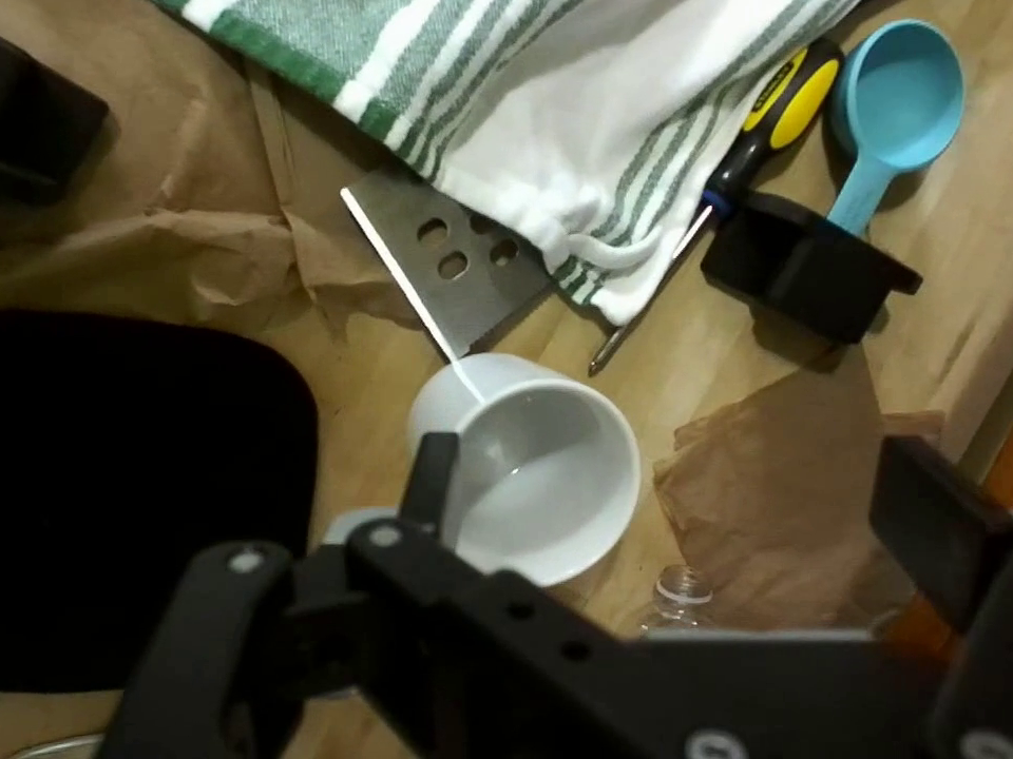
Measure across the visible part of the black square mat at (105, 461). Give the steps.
Physical size: about 16.5 cm
Edge pixels: (90, 691), (116, 318)
Apparent size = sqrt((116 - 90)^2 + (691 - 318)^2) = 374 px
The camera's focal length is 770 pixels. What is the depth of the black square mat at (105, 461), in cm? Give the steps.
Depth = focal length * physical size / apparent size = 770 * 16.5 / 374 = 34.0 cm
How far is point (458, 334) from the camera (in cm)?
34.9
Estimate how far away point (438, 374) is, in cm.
34.3
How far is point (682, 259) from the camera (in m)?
0.394
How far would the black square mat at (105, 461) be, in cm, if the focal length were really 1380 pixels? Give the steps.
Depth = focal length * physical size / apparent size = 1380 * 16.5 / 374 = 60.9 cm
